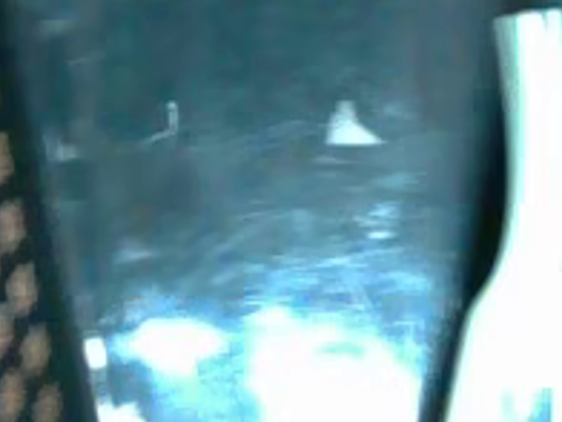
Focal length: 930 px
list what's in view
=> dark glossy panel, pale curved object, brown dotted strip, bright glare patches
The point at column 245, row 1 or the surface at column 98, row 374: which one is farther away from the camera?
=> surface at column 98, row 374
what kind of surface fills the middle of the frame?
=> dark blue-grey, shiny and streaky
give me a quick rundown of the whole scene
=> A blurry, blue-tinted view of a dark glossy panel, with strong white glare along the bottom and a small white triangular patch higher up. A pale, overexposed object with a curved edge runs down the right side. On the left edge there's a dark strip with rows of brown spots.
